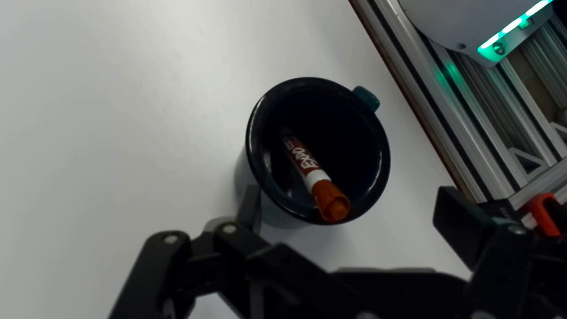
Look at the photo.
Question: 3.5 inches: is the red marker at <315, 177> farther than that from the camera?
Answer: Yes

Question: What is the Euclidean distance between the spot at pixel <327, 258> and the red marker at <315, 177>? Answer in inches.
Answer: ~4.2 inches

Question: Camera distance of the spot at pixel <333, 71>? Answer in inches.
Answer: ~13.7 inches

Question: What's the range from the camera to the spot at pixel <497, 241>? Answer in inches.
Answer: ~4.1 inches

Question: Tell me the distance between the camera and the spot at pixel <401, 187>. Answer in inches.
Answer: ~13.0 inches

Question: how far is the spot at pixel <198, 160> from the spot at pixel <497, 241> in real life
Answer in inches.
Answer: ~9.2 inches

